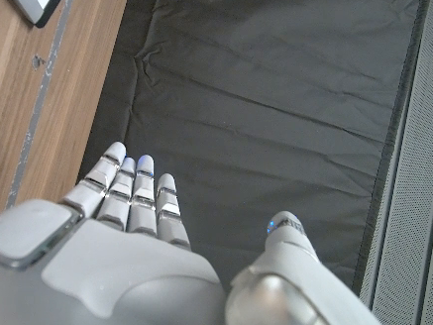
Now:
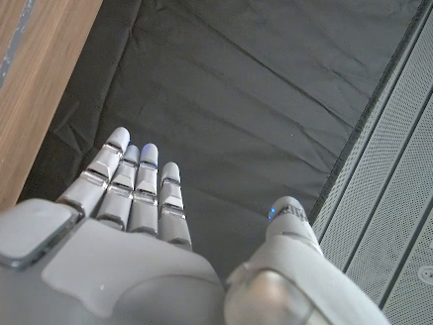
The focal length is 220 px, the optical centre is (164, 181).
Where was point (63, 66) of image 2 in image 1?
[72, 161]
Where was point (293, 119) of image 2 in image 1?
[313, 150]
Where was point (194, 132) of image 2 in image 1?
[210, 187]
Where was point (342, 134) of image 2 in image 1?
[373, 152]
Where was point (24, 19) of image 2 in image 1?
[26, 150]
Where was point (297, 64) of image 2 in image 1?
[303, 96]
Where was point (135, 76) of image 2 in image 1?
[141, 149]
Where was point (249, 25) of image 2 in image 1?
[244, 73]
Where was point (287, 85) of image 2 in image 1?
[298, 118]
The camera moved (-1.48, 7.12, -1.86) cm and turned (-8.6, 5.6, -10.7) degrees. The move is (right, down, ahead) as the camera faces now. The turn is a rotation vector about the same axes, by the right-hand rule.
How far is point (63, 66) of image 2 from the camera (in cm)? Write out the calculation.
Same point in image 1: (72, 161)
Lens distortion: small, but non-square pixels can throw off triangulation
Estimated depth ≈ 44.5 cm
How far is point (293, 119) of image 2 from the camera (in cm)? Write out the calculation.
Same point in image 1: (313, 150)
Lens distortion: small, but non-square pixels can throw off triangulation
Estimated depth ≈ 67.0 cm
